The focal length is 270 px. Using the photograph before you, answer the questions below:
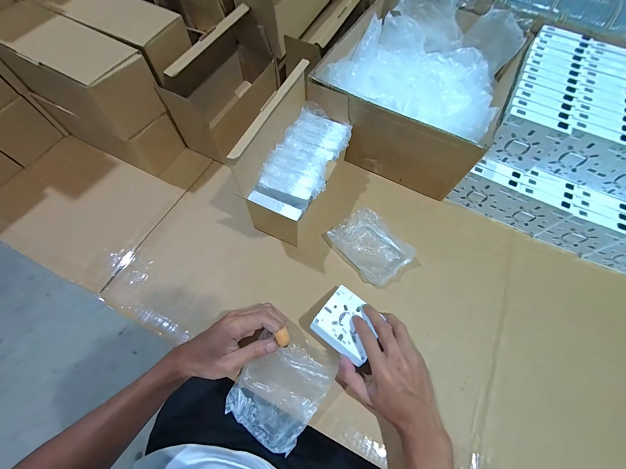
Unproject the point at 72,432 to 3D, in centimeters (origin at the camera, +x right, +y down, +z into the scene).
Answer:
(-27.8, 22.9, 31.4)

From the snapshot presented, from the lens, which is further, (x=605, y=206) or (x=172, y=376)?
(x=605, y=206)

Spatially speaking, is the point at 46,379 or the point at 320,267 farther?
the point at 46,379

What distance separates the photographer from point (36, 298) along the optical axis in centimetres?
116.6

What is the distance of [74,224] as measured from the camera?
46.2 centimetres

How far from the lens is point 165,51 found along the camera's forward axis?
1.419 feet

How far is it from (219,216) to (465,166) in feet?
1.427

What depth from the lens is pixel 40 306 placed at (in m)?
1.157

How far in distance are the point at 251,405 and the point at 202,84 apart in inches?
22.18

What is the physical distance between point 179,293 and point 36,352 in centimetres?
113.4

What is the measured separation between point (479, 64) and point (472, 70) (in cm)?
1.5

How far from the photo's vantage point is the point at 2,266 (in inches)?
47.47

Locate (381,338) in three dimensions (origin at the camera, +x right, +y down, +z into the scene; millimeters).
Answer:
(91, 138, 361)

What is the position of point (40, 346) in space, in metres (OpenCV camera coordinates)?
(-1.078, 0.446, 1.075)

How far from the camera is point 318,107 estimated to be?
47.7 centimetres

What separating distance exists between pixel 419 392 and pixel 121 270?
0.477 meters

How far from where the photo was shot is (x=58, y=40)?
447 mm

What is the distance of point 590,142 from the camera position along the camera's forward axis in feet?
1.323

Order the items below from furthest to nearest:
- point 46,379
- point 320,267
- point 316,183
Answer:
point 46,379 → point 320,267 → point 316,183

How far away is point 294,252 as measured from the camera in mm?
476

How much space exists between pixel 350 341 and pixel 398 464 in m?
0.157

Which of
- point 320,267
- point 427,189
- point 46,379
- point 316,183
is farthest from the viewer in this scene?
point 46,379

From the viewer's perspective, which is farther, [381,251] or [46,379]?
[46,379]
